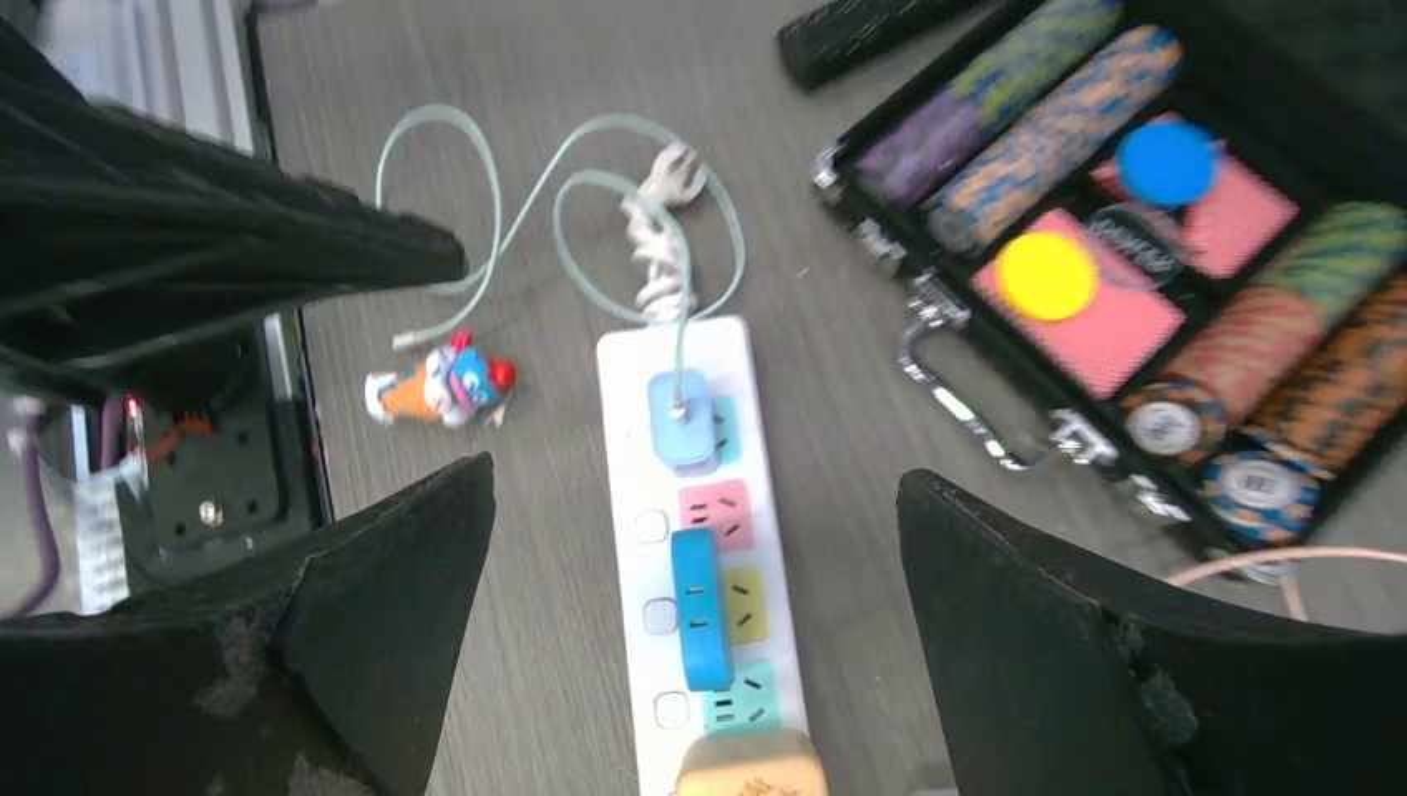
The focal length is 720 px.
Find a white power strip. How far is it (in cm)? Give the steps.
Pixel: (661, 504)
Endpoints: (617, 564), (781, 547)
Apparent size = sqrt((781 - 617)**2 + (564 - 547)**2) = 165 px
Real size ~ 7.8 cm
Distance = focal length * real size / apparent size = 720 * 7.8 / 165 = 34.0 cm
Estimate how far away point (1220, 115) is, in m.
0.40
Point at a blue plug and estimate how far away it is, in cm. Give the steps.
Pixel: (705, 645)
Endpoints: (692, 530), (710, 690)
Apparent size = sqrt((710 - 692)**2 + (690 - 530)**2) = 161 px
Real size ~ 6.2 cm
Distance = focal length * real size / apparent size = 720 * 6.2 / 161 = 27.7 cm
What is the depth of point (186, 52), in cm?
47.1
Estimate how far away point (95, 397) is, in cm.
31.5
